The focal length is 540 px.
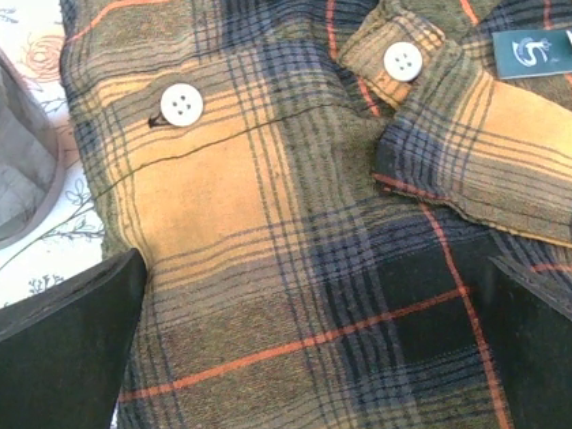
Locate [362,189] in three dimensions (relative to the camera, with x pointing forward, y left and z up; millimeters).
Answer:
(151, -22, 7)

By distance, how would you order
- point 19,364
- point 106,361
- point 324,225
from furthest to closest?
point 324,225
point 106,361
point 19,364

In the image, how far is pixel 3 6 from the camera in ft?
0.698

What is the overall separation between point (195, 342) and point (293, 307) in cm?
2.8

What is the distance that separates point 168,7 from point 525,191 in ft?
0.409

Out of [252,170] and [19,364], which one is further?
[252,170]

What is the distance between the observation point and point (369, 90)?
16.5 cm

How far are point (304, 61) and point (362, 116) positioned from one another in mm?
24

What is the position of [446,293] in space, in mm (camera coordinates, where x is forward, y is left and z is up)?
(144, -44, -22)

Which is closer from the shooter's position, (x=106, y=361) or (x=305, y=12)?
(x=106, y=361)

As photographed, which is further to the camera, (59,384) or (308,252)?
(308,252)

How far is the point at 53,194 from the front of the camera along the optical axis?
19.2 centimetres

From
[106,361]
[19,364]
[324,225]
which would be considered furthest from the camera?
[324,225]

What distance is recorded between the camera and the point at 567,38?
0.174 meters

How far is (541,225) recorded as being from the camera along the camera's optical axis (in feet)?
0.520

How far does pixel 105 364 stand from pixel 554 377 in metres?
0.098

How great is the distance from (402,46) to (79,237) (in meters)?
0.125

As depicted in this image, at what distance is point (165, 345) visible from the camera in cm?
14.7

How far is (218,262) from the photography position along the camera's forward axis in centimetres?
14.9

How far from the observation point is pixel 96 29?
0.172 metres

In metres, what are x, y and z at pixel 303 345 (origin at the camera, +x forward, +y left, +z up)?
(0.144, -0.005, -0.035)

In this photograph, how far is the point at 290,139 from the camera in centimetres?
15.3
